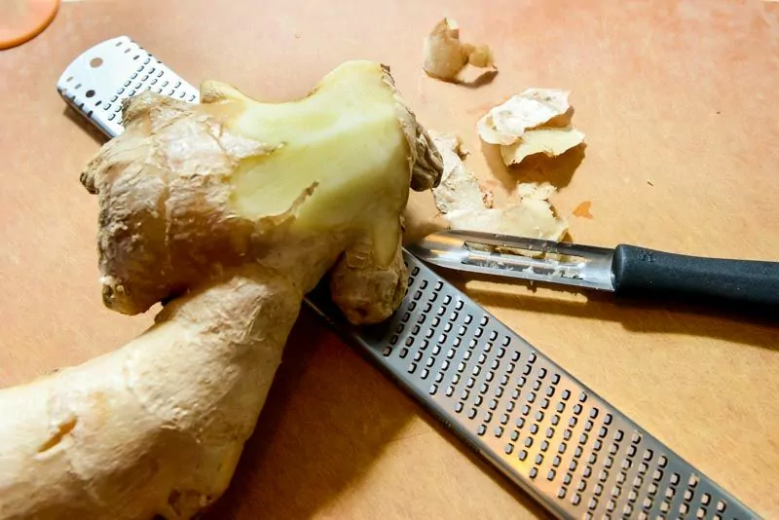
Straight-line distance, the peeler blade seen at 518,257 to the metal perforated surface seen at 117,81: 158 millimeters.
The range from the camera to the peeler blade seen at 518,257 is 375 millimeters.
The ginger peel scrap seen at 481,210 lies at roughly 384 millimeters from the camera.
